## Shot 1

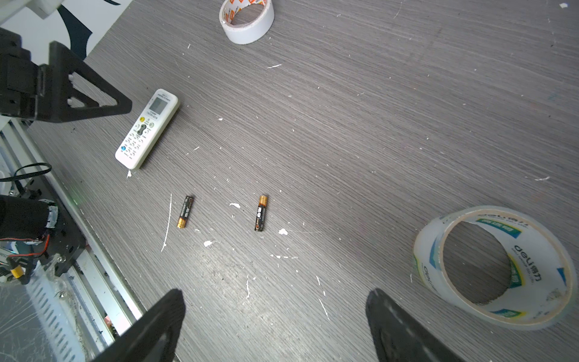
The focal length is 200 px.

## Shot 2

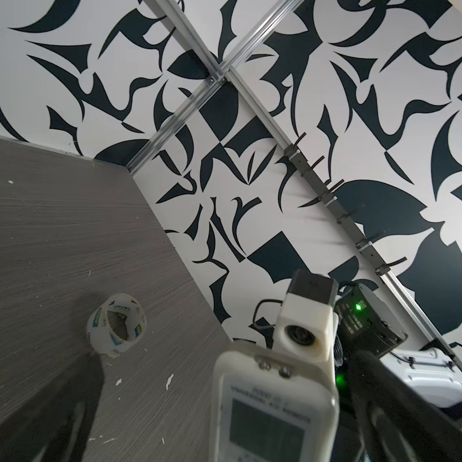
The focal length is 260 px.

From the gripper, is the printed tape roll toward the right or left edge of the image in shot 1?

right

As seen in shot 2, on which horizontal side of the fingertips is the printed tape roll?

left

